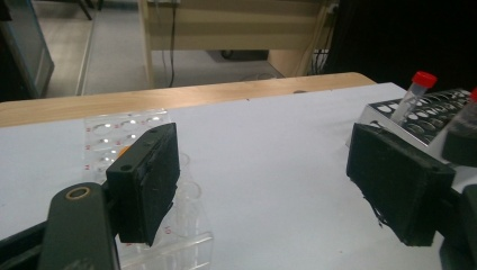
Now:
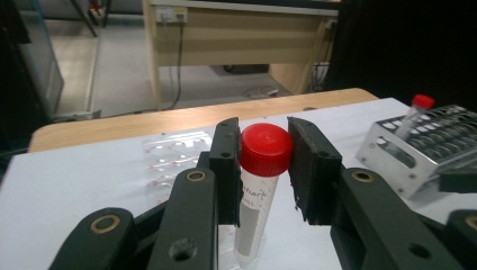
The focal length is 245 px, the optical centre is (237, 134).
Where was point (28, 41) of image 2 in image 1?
[9, 18]
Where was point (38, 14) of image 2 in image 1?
out of view
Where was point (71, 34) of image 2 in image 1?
[65, 16]
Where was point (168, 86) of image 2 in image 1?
[161, 71]
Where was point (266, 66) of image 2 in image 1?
[265, 54]
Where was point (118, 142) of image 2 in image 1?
[76, 122]
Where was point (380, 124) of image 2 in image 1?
[374, 107]
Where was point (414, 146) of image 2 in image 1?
[411, 132]
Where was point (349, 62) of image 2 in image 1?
[350, 48]
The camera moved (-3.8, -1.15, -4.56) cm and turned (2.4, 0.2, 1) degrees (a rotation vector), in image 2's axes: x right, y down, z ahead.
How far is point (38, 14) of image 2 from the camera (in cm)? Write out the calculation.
Match in image 1: out of view, so can't triangulate
Estimated depth: about 137.0 cm
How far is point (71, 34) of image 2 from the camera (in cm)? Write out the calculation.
Match in image 1: (65, 16)
Lens distortion: small
Without the rotation = (65, 16) rotated by (-2.4, -0.2, -1) degrees = (65, 31)
Disparity in x = 65 - 71 = -6 px, too small to triangulate
Estimated depth: about 282.3 cm
